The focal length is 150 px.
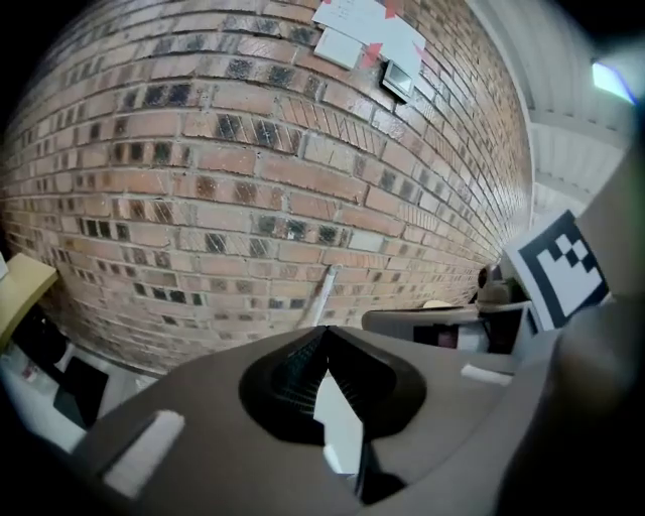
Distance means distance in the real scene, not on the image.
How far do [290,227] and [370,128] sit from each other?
293mm

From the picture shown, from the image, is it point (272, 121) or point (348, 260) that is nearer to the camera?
point (272, 121)

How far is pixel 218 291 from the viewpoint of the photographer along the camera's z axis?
1.178 feet

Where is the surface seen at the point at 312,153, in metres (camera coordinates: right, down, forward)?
(-0.021, -0.210, 0.275)

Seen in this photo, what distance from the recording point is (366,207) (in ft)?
1.235

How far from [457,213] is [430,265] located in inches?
10.43

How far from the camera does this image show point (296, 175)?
289 mm

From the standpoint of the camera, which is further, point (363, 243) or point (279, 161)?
point (363, 243)

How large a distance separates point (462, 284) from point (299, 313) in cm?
131.6

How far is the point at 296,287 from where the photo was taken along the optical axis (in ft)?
1.427

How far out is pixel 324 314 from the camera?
0.539 meters

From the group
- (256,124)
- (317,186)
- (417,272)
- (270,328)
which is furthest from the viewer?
(417,272)

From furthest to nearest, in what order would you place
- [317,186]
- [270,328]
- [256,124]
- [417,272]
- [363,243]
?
1. [417,272]
2. [270,328]
3. [363,243]
4. [317,186]
5. [256,124]

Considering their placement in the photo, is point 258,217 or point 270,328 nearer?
point 258,217

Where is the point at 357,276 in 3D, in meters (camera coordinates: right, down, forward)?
(0.112, 0.068, 0.493)

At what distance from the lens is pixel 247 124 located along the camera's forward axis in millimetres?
209

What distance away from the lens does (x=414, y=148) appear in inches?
12.87

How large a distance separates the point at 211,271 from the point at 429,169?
0.679 m

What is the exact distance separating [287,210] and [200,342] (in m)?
0.566

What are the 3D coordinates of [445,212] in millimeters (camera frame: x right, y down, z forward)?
(480, -173, 489)

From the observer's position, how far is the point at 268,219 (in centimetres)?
31.6

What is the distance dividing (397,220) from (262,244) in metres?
0.387

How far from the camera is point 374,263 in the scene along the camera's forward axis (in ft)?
1.603
